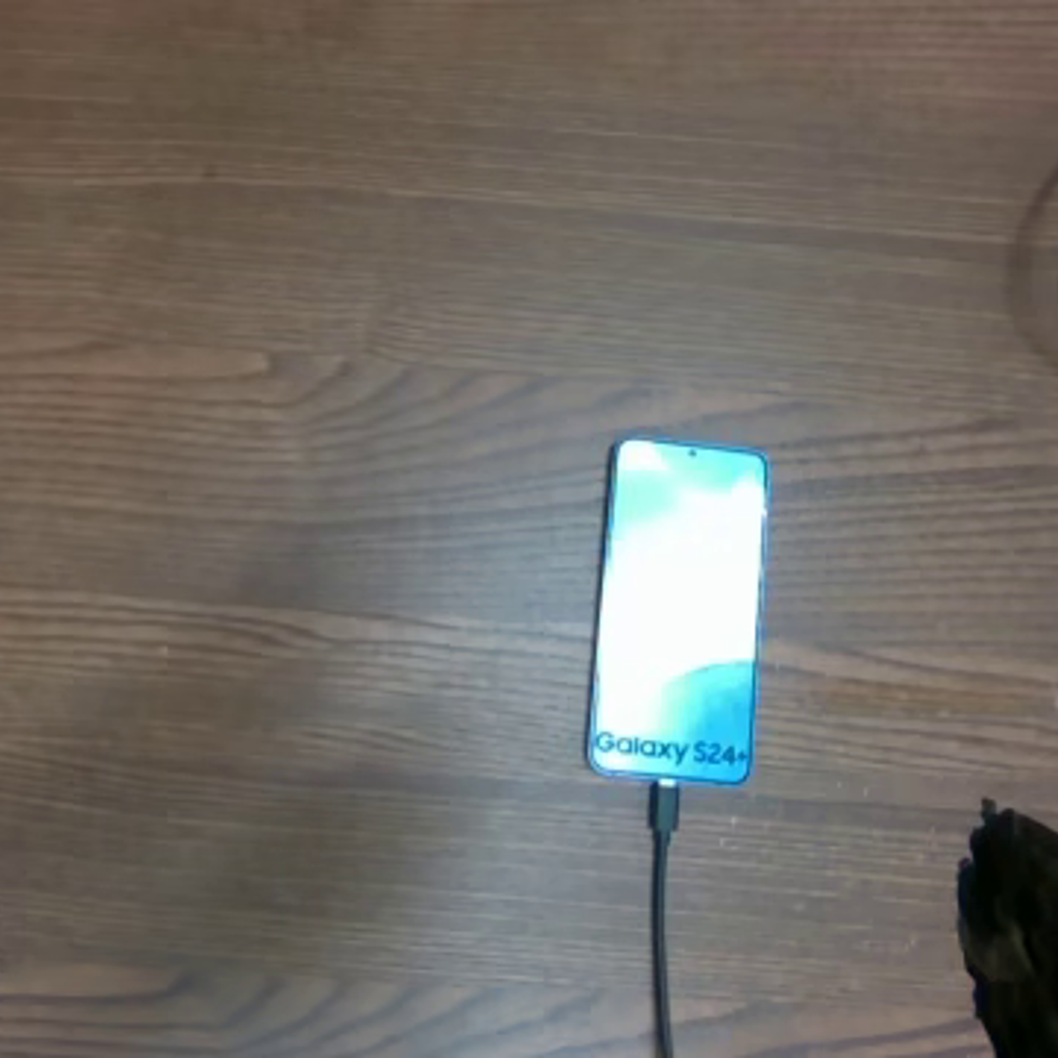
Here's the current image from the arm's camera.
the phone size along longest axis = 155 mm.
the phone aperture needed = 74 mm.
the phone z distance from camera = 454 mm.
